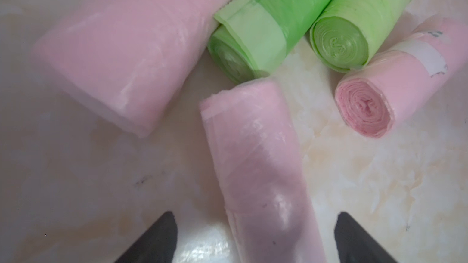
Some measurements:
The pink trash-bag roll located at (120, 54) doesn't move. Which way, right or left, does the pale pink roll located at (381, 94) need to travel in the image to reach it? left
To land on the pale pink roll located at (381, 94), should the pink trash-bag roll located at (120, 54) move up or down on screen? down
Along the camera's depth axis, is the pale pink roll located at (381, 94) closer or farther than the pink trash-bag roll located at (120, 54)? farther
